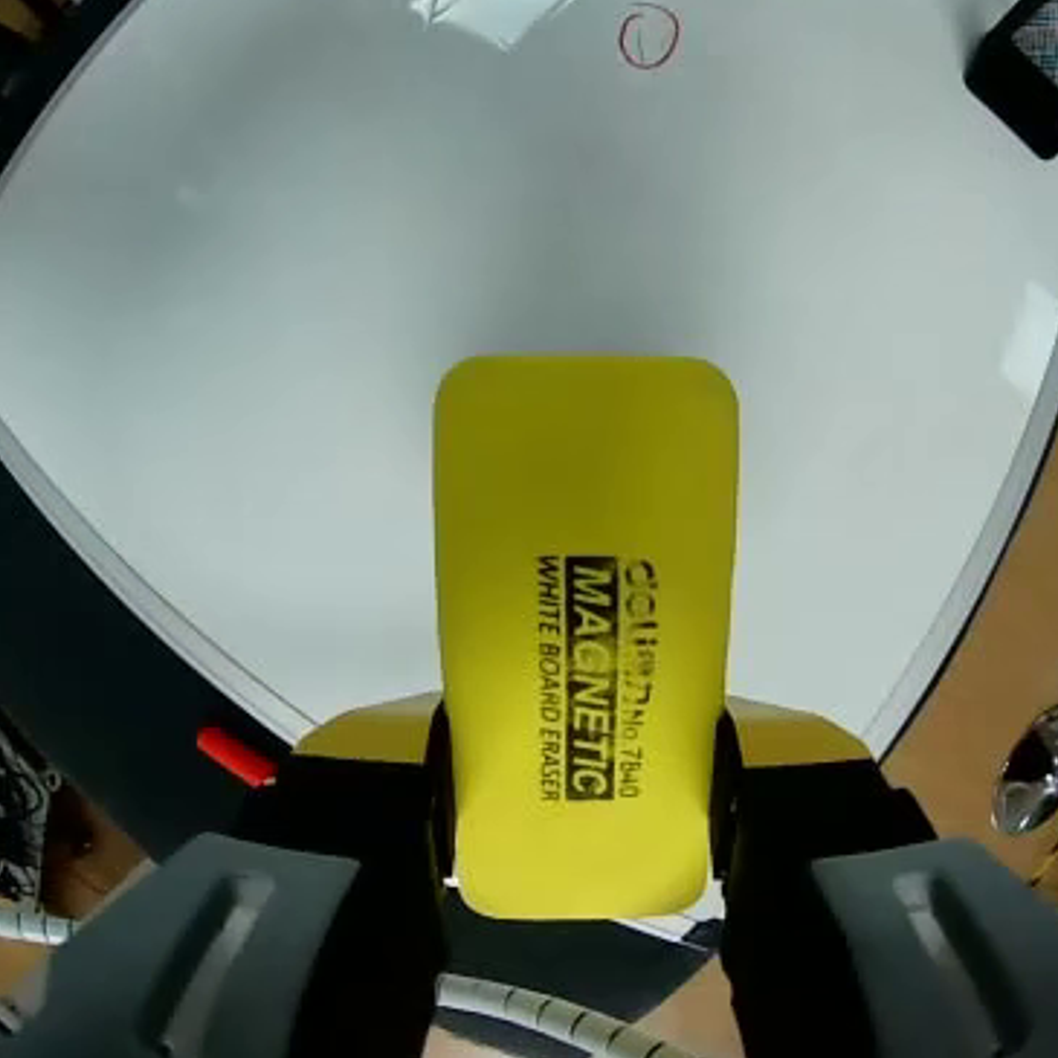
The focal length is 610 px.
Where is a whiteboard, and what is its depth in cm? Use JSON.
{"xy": [473, 91], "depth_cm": 23.9}
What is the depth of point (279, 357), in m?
0.23
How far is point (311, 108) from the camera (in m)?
0.24
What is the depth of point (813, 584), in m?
0.24
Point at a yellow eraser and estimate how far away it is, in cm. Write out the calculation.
Position in the image: (584, 471)
Edge pixels: (442, 637), (726, 637)
Size in pixels = 726 - 442 = 284 px
Physical size ~ 4.5 cm
Distance from the camera = focal length * physical size / size in pixels = 610 * 4.5 / 284 = 9.7 cm
